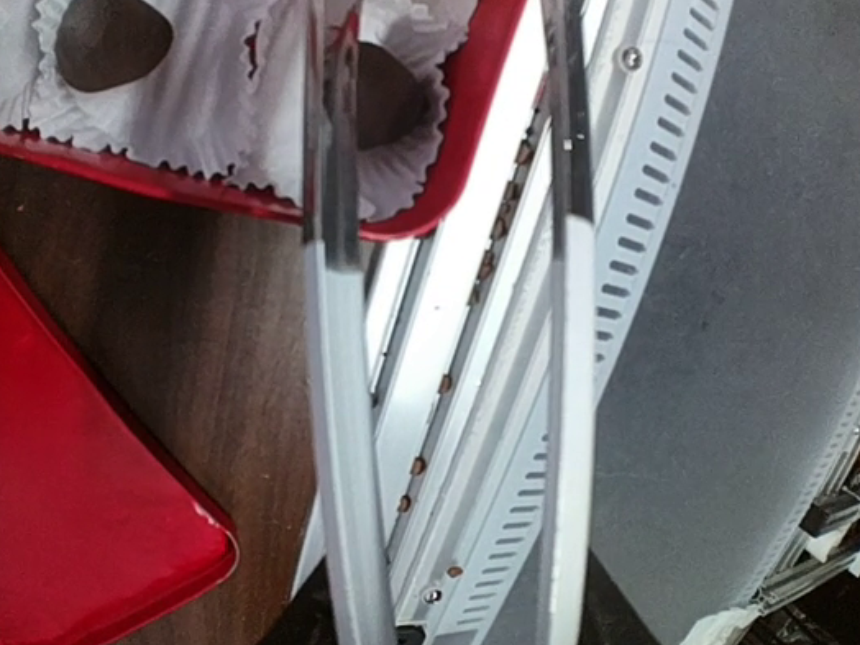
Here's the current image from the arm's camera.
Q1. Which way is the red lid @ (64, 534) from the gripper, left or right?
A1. Left

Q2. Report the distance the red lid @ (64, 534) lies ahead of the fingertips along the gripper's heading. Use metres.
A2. 0.051 metres

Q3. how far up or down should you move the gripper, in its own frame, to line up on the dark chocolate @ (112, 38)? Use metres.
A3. 0.095 metres up

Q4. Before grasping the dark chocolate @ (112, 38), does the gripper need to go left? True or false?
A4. True

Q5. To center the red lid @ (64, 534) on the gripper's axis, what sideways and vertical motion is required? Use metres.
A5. 0.164 metres left, 0.084 metres down

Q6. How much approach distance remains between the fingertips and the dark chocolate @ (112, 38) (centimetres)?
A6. 7.5 centimetres

